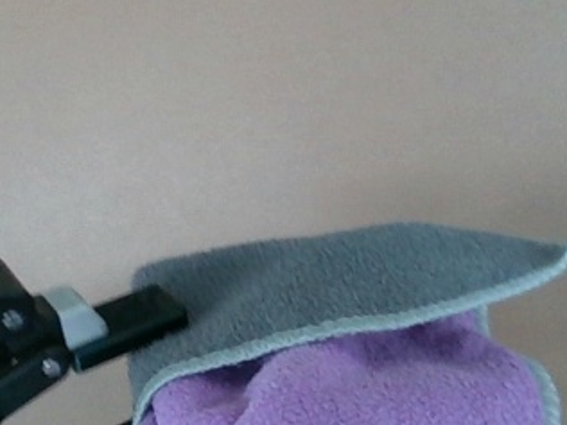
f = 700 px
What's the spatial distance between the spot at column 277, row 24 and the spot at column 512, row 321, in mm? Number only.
237

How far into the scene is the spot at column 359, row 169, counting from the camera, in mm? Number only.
447

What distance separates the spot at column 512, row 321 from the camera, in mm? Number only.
424

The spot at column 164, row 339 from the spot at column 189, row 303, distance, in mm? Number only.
54

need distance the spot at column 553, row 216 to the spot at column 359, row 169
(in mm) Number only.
117

